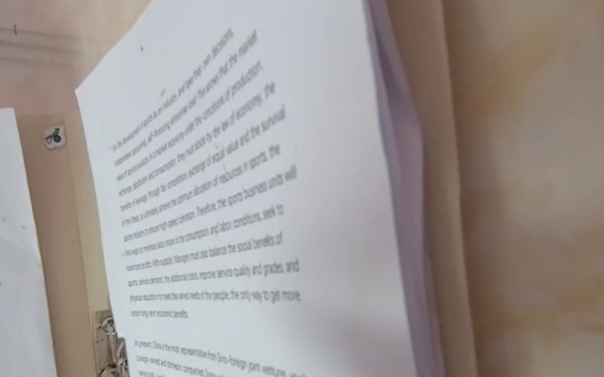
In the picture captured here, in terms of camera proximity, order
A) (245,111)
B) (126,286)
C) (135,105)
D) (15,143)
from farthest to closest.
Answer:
(15,143) → (126,286) → (135,105) → (245,111)

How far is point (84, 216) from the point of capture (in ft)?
0.914

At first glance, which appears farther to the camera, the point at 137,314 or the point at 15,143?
the point at 15,143

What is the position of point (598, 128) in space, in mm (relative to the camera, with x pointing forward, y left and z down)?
(78, -43, -8)

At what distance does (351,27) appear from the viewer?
0.109m

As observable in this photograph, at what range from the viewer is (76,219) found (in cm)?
28.4

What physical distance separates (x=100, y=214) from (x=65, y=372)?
0.083 meters

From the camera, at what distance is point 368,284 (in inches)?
4.18

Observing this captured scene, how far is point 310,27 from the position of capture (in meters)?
0.118

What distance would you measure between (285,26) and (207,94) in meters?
0.042

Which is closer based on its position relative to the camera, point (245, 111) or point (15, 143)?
point (245, 111)

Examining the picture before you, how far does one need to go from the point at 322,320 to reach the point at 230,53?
7.2 cm

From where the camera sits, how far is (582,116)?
0.263 ft

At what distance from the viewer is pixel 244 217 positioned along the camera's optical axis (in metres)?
0.143

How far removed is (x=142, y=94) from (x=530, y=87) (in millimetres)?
154

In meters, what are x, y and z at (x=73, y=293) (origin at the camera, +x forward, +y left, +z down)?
(0.276, 0.125, 0.054)

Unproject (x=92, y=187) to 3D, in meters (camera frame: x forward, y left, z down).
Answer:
(0.271, 0.109, 0.001)

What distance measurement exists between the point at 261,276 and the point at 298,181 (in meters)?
0.029

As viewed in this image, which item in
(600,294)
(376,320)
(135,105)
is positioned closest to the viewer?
(600,294)

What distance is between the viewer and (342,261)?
0.112 m

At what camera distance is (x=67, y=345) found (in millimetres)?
269

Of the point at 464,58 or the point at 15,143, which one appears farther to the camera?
the point at 15,143
